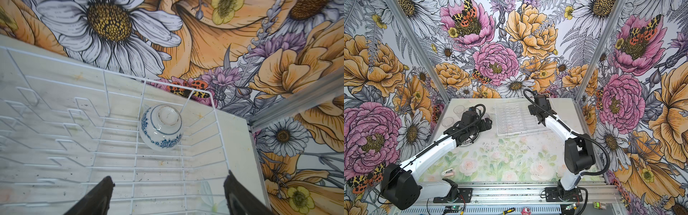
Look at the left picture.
Q: Would you mind estimating how wide the blue-flowered small bowl near (160, 127) is? [centimeters] Answer in JSON.
A: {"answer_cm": 9.3}
Q: From where this photo was taken, how far away is the blue-flowered small bowl near (160, 127)? [centimeters] Answer in JSON.
A: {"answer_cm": 25.7}
